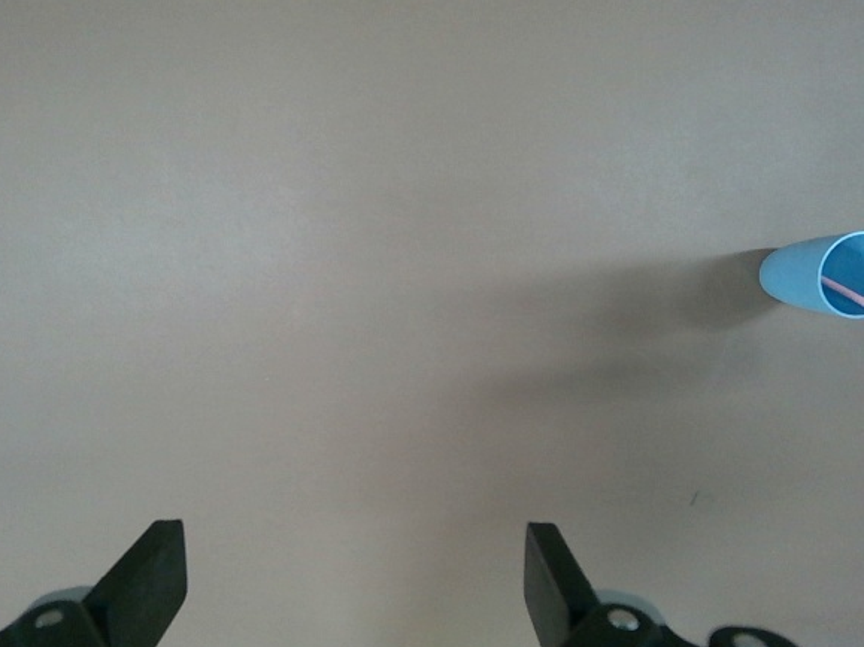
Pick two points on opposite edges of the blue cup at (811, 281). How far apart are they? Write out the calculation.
Real size ≈ 6.6 cm
Endpoints: (811, 240), (811, 309)
Size in pixels = 309 - 240 = 69 px
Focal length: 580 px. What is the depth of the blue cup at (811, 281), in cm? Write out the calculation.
Depth = focal length · real size / size in pixels = 580 · 6.6 / 69 = 55.5 cm
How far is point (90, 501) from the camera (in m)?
0.654
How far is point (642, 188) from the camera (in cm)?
60.8
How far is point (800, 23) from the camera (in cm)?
58.6
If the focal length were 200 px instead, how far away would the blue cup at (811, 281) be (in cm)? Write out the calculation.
Depth = focal length · real size / size in pixels = 200 · 6.6 / 69 = 19.1 cm
